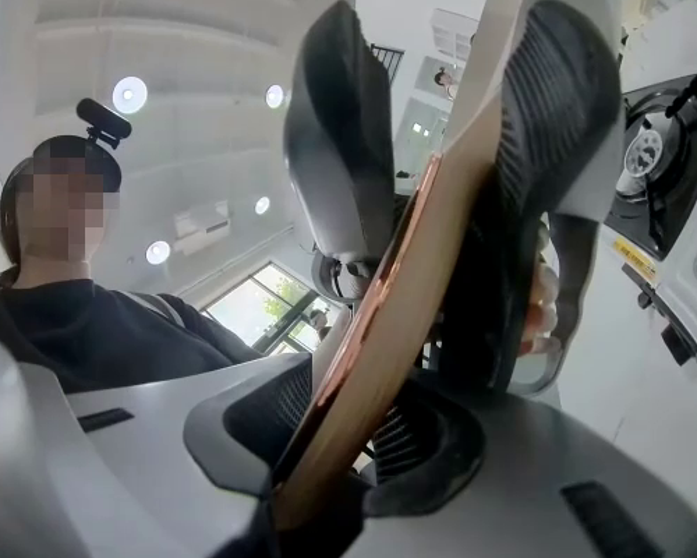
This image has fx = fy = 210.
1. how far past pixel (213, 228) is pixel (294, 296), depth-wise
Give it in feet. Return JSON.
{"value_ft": 4.0}
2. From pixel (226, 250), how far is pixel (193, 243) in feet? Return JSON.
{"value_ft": 3.2}
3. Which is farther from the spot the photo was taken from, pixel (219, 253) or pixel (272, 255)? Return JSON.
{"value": "pixel (272, 255)"}
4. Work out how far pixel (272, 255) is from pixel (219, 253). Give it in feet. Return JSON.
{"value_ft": 5.4}
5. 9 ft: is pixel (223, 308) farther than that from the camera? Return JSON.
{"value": true}
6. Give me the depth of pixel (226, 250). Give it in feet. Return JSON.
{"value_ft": 16.9}
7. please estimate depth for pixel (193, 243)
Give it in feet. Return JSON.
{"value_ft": 14.0}
